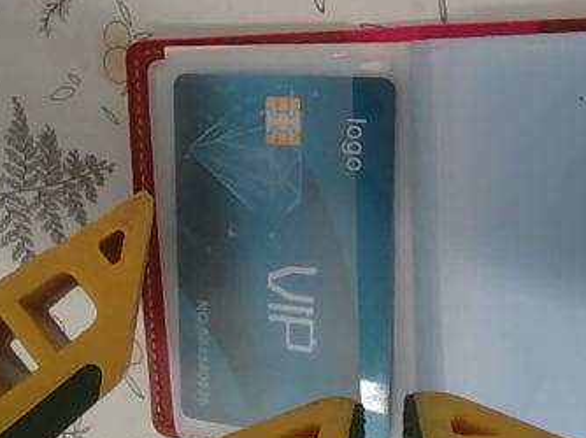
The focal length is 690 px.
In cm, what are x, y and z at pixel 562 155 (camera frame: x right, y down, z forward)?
(5.2, -1.2, 12.8)

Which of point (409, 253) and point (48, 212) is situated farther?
point (48, 212)

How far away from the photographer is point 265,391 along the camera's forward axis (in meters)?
0.17

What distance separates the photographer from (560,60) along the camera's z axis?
0.12 m

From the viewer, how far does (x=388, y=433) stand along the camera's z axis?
0.16 metres

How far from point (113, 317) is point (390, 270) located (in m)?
0.06

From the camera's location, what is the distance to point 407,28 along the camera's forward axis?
0.482 feet

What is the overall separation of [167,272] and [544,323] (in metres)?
0.09

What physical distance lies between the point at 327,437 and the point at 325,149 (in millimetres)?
85

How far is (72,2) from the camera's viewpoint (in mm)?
193

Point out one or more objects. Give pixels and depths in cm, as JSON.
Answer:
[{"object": "card holder", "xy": [520, 34], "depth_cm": 13.6}]

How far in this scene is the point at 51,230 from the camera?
21.1 centimetres

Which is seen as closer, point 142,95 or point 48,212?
point 142,95

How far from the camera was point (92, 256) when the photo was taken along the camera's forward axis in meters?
0.13

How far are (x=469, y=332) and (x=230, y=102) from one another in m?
0.07

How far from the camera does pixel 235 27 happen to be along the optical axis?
169 mm

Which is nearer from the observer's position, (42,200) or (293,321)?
(293,321)

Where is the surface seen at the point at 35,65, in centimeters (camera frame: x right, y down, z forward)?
(-7.2, -4.4, 20.3)
